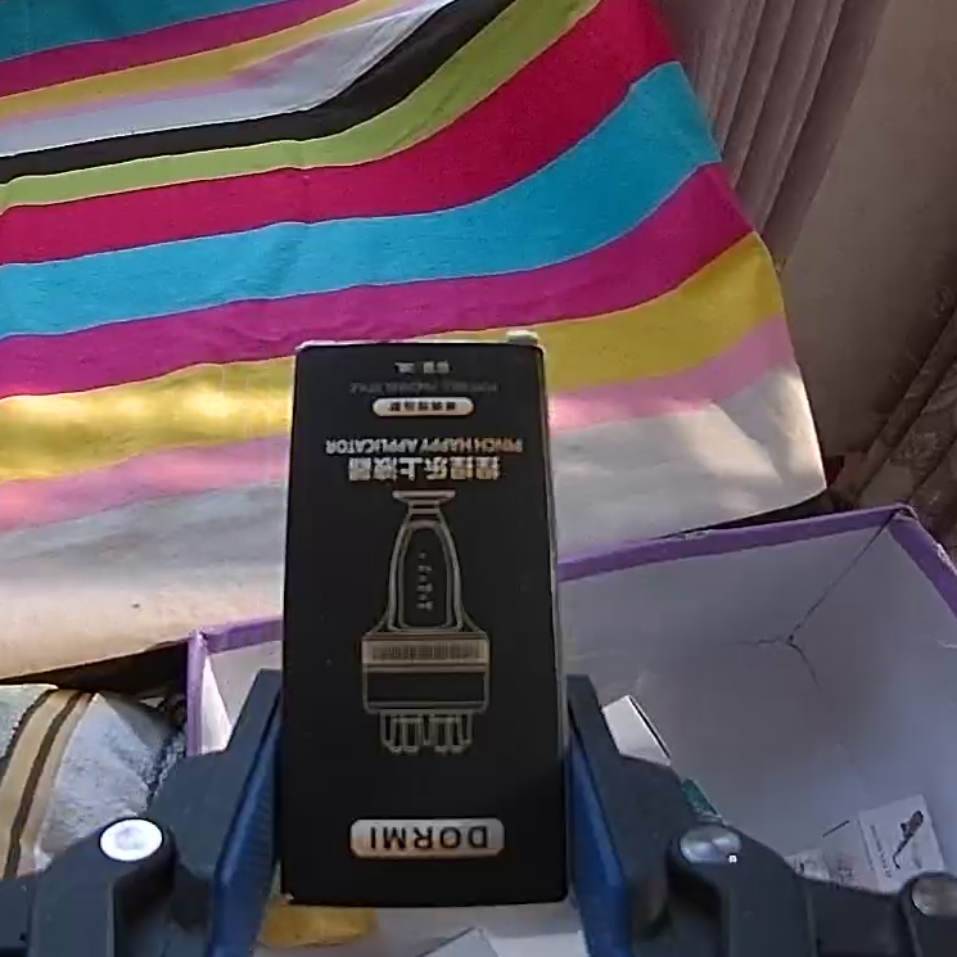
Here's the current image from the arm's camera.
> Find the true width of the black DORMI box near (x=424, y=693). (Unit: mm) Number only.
37
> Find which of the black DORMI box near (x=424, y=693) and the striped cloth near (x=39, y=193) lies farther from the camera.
striped cloth
